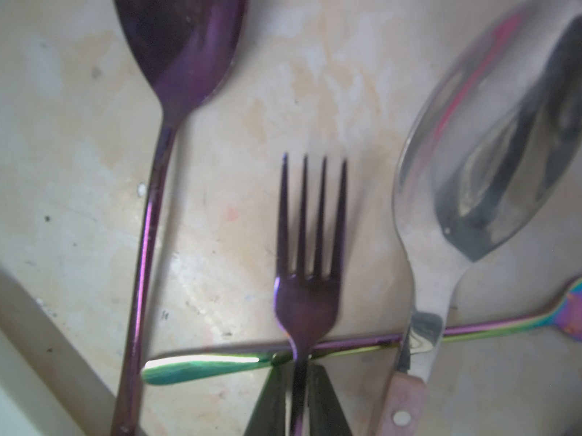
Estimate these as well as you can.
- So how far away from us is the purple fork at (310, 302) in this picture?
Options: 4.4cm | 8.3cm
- 8.3cm
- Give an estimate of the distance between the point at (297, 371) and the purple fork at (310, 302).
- 2.5cm
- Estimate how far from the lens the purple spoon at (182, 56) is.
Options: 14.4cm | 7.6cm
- 7.6cm
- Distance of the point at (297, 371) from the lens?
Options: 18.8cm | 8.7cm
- 8.7cm
